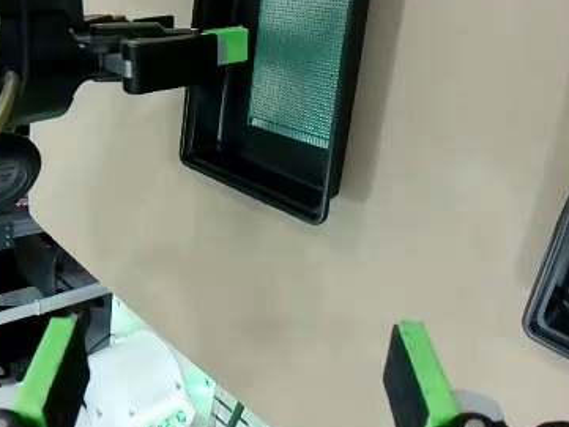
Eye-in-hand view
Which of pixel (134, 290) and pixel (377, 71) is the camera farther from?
Pixel (134, 290).
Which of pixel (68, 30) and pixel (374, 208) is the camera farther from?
Pixel (374, 208).
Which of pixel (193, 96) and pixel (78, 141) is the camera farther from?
Pixel (78, 141).
